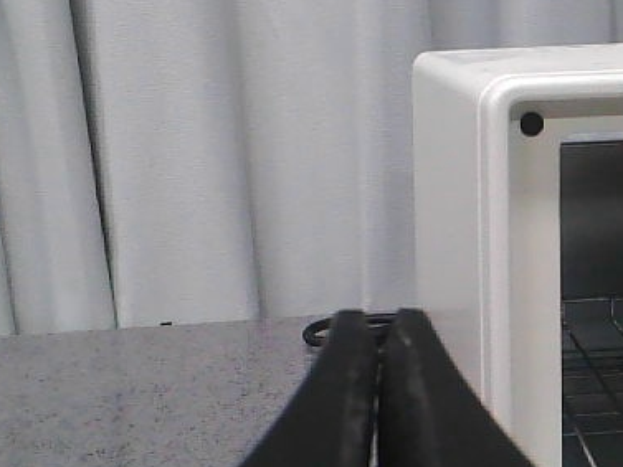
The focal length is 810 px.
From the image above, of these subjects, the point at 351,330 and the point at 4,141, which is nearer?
the point at 351,330

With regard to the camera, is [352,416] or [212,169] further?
[212,169]

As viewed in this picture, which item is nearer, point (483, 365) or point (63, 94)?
point (483, 365)

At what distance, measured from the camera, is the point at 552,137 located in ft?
0.846

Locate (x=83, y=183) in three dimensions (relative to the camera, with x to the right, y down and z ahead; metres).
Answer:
(-0.173, -0.039, 0.638)

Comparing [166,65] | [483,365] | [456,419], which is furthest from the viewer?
[166,65]

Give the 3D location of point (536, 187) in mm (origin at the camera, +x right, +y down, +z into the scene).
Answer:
(74, -15, 262)

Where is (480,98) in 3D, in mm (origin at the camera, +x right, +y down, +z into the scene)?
(55, -44, 262)

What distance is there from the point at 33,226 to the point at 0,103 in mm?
98

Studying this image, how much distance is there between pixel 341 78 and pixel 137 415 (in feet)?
0.930

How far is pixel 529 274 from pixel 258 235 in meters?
0.417

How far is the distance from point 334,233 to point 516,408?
1.282 ft

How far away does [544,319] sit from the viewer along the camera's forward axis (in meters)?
0.275

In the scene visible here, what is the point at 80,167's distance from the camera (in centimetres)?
63.3

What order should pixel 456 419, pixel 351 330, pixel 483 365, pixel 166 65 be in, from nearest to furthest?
pixel 456 419, pixel 351 330, pixel 483 365, pixel 166 65

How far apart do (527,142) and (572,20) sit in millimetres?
391

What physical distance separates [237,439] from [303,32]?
30.7cm

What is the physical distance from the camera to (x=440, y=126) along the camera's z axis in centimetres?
35.8

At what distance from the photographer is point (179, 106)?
62.2cm

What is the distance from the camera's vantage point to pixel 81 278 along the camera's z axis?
0.658m

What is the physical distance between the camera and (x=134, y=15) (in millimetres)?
603

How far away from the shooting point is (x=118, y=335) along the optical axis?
2.157 ft

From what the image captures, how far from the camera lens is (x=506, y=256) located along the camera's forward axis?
26.7 cm
